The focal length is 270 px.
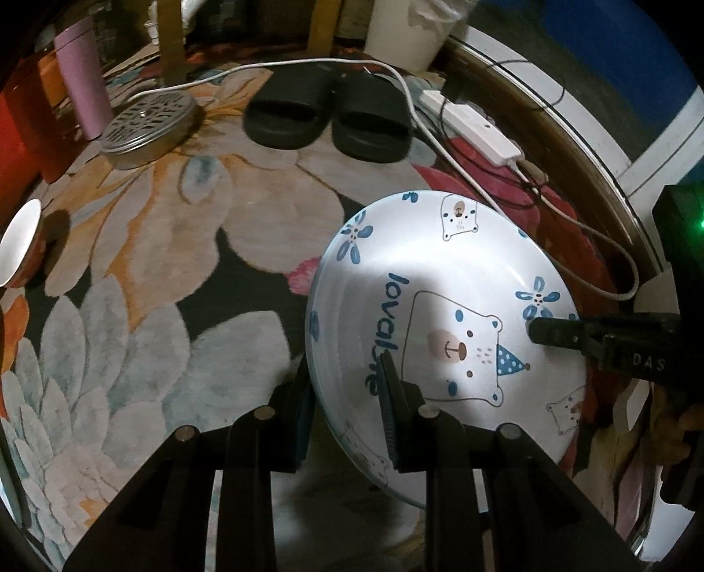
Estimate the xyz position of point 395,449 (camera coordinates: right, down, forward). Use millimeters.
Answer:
(13, 45, 69)

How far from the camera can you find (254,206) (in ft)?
0.730

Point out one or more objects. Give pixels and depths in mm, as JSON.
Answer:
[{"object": "rug", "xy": [145, 273], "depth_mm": 178}]

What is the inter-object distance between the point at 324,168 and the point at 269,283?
13.8 cm

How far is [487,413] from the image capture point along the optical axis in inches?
5.23

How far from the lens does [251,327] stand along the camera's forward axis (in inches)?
7.22

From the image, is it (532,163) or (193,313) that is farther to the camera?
(532,163)

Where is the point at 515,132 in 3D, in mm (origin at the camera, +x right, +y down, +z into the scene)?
(344, -338, 417)

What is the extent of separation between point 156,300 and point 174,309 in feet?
0.061

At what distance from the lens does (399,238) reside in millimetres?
158

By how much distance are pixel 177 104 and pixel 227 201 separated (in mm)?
174

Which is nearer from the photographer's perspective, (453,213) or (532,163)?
(453,213)

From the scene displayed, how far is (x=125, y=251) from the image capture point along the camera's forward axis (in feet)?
0.589

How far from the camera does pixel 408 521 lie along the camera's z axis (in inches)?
5.74

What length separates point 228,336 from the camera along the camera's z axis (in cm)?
17.7

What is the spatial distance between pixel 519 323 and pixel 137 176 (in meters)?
0.387

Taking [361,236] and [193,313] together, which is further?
[193,313]

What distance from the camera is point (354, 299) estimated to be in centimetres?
13.9
